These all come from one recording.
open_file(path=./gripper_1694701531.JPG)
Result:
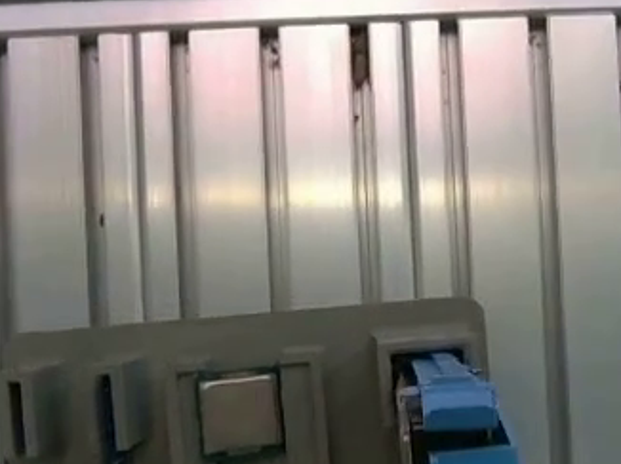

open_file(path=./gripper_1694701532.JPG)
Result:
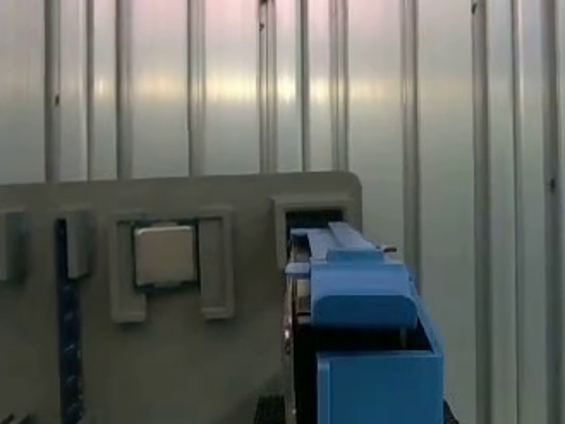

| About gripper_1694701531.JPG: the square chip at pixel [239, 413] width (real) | 33 mm |
